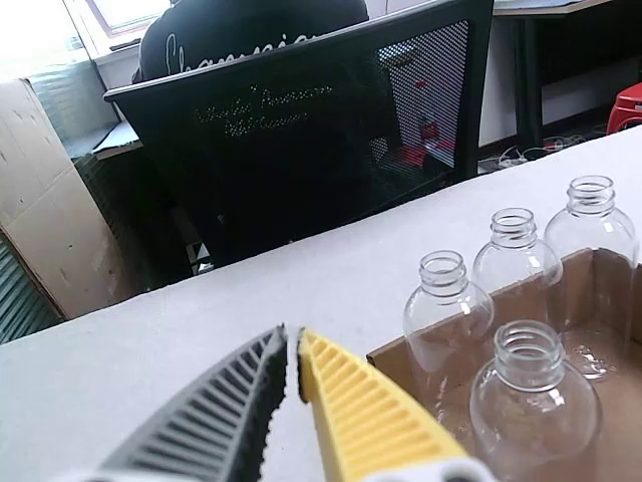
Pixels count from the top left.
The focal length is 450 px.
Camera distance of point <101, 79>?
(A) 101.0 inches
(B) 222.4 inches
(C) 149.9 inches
A
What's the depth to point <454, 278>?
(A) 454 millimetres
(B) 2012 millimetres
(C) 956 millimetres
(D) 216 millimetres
D
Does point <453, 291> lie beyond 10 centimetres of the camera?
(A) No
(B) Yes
B
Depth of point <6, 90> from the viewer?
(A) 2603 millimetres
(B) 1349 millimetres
B
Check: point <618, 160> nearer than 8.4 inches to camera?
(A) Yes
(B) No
B
